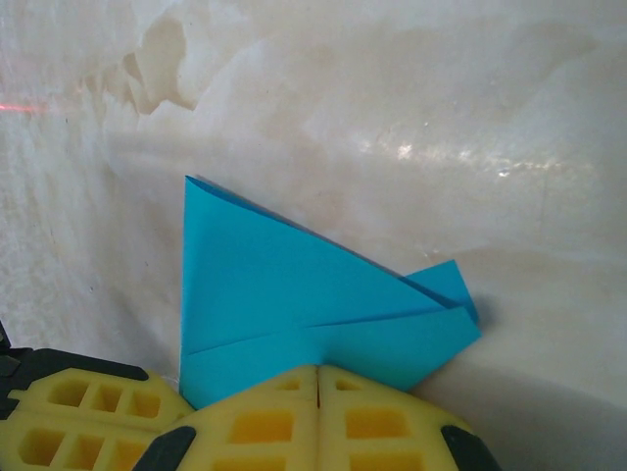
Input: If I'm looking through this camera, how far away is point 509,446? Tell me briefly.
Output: Point 509,446 sits about 67 millimeters away.
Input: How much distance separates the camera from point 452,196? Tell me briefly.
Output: Looks like 67 millimeters.
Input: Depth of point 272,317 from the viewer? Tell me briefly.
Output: Its depth is about 102 millimeters.
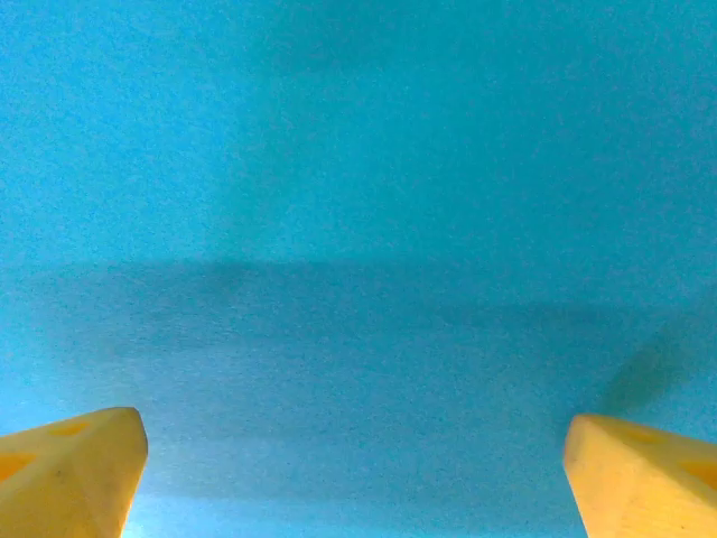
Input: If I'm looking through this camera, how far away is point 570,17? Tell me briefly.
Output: Point 570,17 sits about 63 millimeters away.
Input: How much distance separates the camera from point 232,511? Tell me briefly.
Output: Looks like 114 millimeters.
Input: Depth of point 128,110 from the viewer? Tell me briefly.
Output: Its depth is about 73 millimeters.
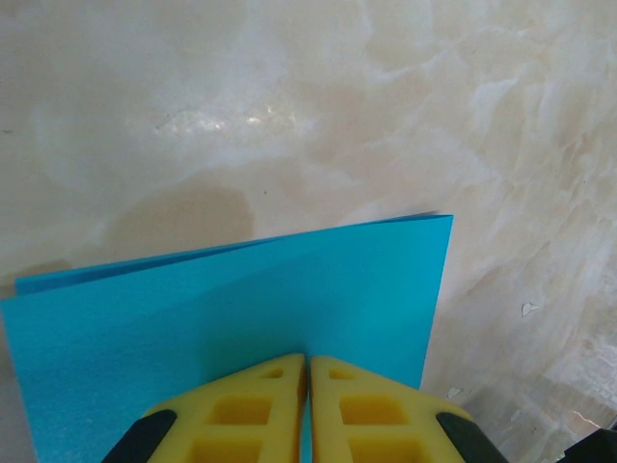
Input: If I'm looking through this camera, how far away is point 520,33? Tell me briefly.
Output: Point 520,33 sits about 104 millimeters away.
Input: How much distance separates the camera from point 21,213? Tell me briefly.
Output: Looks like 52 millimeters.
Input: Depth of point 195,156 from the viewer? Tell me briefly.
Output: Its depth is about 63 millimeters.
